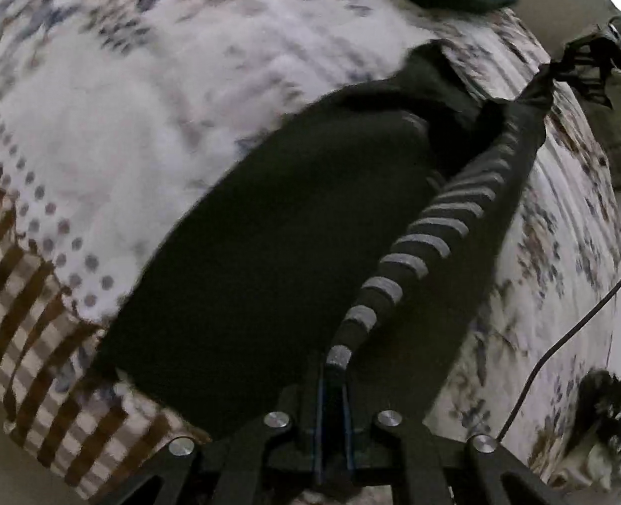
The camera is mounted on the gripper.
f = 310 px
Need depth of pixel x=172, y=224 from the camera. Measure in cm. 20.8 centimetres
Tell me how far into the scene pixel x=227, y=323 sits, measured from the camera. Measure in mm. 207 millimetres
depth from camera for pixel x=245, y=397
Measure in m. 0.199 metres
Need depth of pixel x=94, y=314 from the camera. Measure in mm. 172 millimetres
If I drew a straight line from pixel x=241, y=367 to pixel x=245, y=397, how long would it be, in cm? 2.2 centimetres
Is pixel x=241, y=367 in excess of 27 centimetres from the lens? No
